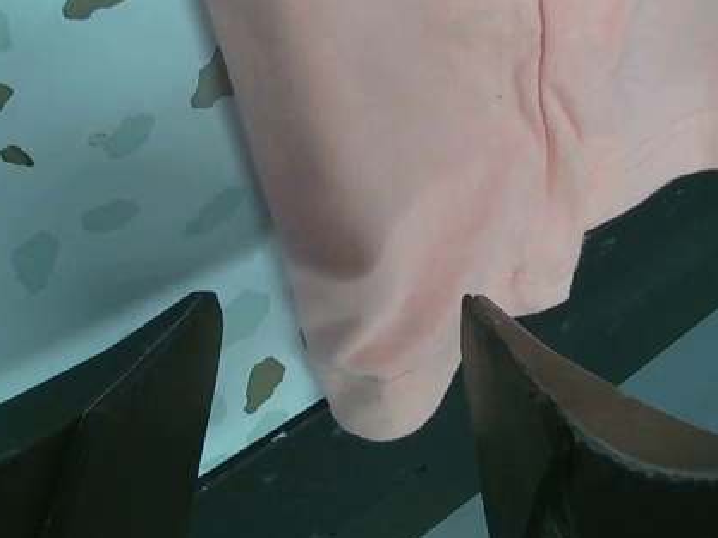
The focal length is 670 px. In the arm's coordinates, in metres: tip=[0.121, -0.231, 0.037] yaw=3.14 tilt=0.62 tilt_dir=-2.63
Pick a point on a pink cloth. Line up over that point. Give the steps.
Pink cloth: pixel (511, 4)
Where the gripper would land: (293, 253)
Error right in the picture ≈ 0.070 m
Error up in the picture ≈ 0.050 m
Picture right, in the arm's axes = (cos(yaw), sin(yaw)) = (cos(3.14), sin(3.14)) = (-1.000, 0.002)
Picture up, in the arm's axes = (-sin(yaw), cos(yaw)) = (-0.002, -1.000)
Move = error right · picture right + error up · picture up = 0.070 · (-1.000, 0.002) + 0.050 · (-0.002, -1.000) = (-0.070, -0.050) m
Target = tip + move = (0.121, -0.231) + (-0.070, -0.050) = (0.051, -0.281) m
Distance to move = √((-0.070)² + (-0.050)²) = 0.086 m
Lined up already (within 0.02 m)? 0.086 ≥ 0.02, so no
